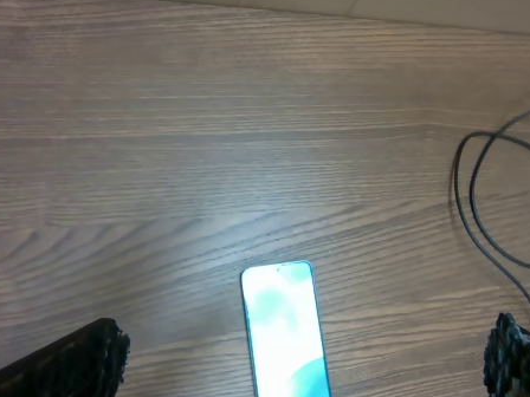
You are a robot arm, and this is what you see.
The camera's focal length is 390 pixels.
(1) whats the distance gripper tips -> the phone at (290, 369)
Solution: 0.322 metres
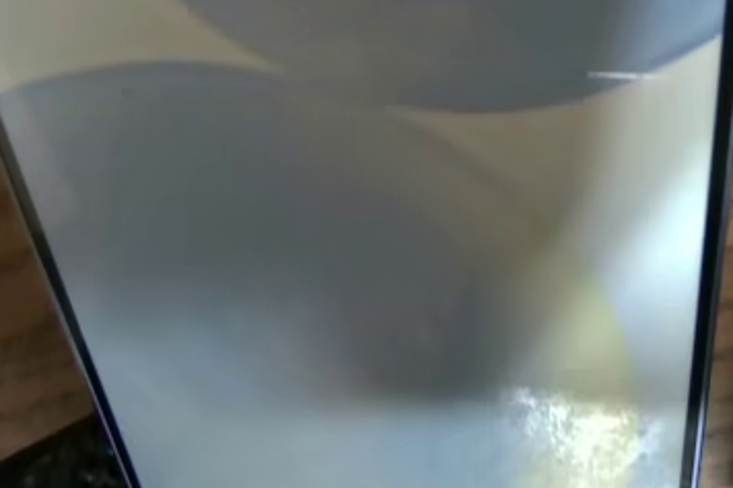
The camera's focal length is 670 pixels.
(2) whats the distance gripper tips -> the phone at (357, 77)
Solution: 0.056 metres
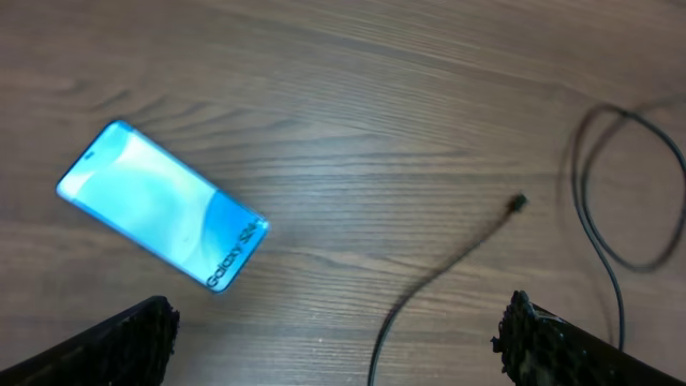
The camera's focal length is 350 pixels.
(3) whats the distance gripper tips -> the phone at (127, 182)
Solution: 0.262 metres
